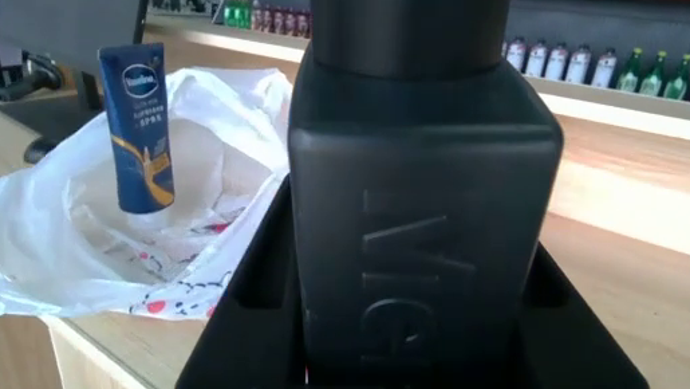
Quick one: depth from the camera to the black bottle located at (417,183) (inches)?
2.2 inches
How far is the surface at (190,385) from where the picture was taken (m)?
0.067 metres
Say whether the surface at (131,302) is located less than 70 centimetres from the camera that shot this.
Yes
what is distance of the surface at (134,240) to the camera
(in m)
0.445 metres
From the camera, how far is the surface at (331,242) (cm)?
6.2 centimetres
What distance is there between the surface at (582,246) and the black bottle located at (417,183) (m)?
0.549 metres
